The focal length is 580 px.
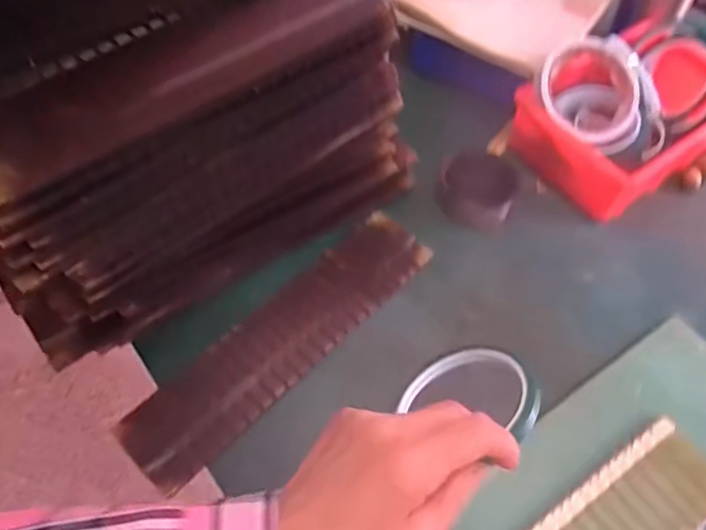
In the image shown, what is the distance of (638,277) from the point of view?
48.8cm

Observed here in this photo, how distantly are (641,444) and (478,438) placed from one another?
196 mm

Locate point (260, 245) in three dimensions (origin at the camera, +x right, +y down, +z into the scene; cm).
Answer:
(-7.2, -1.6, 46.2)

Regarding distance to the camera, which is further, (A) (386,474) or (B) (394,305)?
(B) (394,305)

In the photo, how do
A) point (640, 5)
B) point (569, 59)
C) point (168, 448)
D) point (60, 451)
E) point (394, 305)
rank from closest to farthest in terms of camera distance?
point (168, 448), point (394, 305), point (569, 59), point (640, 5), point (60, 451)

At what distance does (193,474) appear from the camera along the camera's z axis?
1.294 ft

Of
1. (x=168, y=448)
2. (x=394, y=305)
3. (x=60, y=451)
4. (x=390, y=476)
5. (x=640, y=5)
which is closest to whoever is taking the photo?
(x=390, y=476)

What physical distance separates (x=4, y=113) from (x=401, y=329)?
290 mm

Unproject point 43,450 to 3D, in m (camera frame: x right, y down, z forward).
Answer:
(-0.580, 0.348, 1.131)

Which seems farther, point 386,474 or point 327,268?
point 327,268

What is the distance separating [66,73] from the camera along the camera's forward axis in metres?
0.36

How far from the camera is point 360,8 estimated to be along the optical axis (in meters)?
0.38

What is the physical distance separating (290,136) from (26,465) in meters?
1.01

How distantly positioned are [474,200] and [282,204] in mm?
171

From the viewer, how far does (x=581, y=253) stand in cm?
49.8

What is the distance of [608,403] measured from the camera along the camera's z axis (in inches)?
16.64

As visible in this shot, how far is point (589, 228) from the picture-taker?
512 mm

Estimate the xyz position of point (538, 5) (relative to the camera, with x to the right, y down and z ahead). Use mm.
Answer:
(179, -250, 555)

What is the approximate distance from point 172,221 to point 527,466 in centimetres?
29.5

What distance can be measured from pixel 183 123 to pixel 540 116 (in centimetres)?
30.8

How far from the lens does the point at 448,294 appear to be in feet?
1.51

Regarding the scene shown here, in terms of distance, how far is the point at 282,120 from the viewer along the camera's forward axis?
0.39 m

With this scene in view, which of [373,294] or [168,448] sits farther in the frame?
[373,294]
